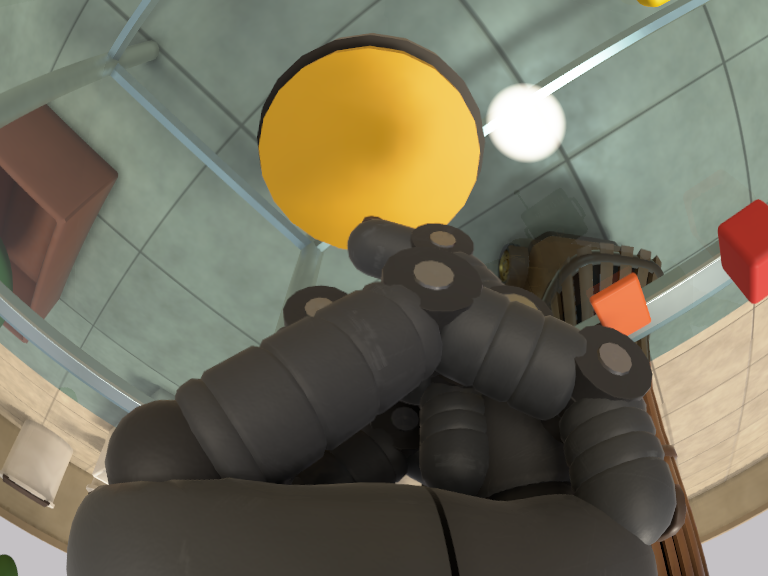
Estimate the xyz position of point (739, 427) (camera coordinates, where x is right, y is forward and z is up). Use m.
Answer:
(2.793, 2.052, -1.096)

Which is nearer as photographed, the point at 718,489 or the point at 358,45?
the point at 358,45

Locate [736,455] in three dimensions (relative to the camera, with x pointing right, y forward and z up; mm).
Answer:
(3425, 2477, -1627)

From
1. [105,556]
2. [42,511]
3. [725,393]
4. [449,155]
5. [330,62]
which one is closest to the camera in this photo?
[105,556]

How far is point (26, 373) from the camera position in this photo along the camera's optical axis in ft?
5.765

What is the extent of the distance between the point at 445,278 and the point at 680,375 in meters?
2.129

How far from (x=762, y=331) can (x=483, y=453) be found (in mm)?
2326

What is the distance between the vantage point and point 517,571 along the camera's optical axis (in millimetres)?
28

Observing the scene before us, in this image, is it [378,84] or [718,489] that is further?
[718,489]

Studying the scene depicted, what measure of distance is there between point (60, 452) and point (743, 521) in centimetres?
688.4

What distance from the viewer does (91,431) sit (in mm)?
2152

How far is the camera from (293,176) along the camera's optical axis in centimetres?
17.3

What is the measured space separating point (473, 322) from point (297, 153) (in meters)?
0.134

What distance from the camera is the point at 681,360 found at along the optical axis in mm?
1465

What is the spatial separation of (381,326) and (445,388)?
31 millimetres

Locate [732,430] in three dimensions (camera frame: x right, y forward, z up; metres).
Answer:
(2.716, 2.067, -1.111)

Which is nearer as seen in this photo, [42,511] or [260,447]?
[260,447]

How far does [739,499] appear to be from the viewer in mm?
2744

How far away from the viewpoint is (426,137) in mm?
160

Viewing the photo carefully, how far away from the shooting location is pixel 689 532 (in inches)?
19.76

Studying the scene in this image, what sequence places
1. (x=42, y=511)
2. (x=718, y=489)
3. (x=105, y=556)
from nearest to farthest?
(x=105, y=556) → (x=42, y=511) → (x=718, y=489)

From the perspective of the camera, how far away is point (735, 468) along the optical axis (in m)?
2.762

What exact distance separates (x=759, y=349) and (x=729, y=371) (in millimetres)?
224
